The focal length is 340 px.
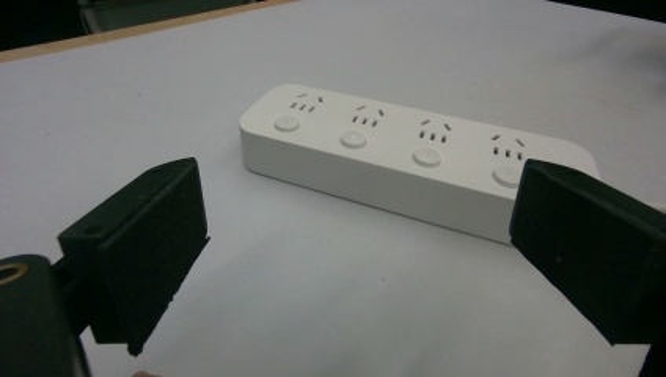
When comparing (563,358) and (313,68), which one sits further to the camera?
(313,68)

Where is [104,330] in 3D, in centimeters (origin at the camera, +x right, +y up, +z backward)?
(-4.3, -2.7, -6.4)

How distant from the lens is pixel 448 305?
6.08 inches

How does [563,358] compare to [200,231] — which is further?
[563,358]

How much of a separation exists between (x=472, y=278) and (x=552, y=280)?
8.9 centimetres

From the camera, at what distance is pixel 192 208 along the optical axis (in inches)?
3.38

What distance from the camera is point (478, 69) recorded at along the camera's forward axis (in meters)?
0.35

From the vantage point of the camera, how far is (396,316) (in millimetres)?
150

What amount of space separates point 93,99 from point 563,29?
55.9 centimetres

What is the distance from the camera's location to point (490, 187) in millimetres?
171

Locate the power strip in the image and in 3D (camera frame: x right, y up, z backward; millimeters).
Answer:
(409,157), at (42, 17, -187)

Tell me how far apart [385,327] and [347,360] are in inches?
0.85

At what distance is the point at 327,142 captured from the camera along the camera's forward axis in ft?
0.64

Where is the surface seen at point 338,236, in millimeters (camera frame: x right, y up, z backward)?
(3, -25, -183)

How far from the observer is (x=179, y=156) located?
0.23 meters

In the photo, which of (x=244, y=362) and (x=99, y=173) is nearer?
(x=244, y=362)

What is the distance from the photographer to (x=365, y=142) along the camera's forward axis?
194mm

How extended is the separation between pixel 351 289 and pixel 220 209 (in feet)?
0.29
